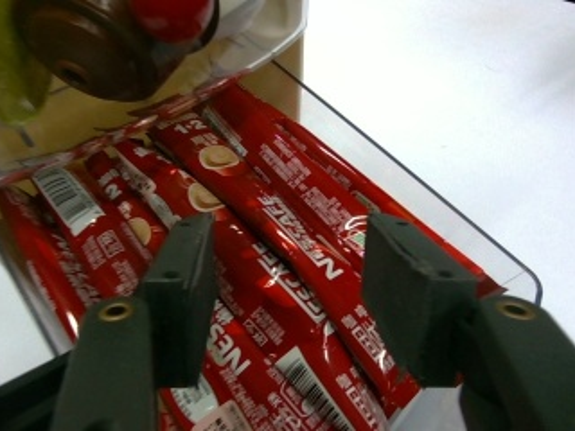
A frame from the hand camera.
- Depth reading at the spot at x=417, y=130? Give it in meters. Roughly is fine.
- 0.27 m.
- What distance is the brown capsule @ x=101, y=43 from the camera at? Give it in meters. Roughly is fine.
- 0.09 m.
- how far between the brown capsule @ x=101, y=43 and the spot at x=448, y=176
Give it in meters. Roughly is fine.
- 0.21 m.
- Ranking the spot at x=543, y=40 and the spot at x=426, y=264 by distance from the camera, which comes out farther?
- The spot at x=543, y=40.
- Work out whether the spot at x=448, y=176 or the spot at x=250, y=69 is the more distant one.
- The spot at x=448, y=176.
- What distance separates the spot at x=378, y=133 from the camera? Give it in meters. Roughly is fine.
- 0.27 m.
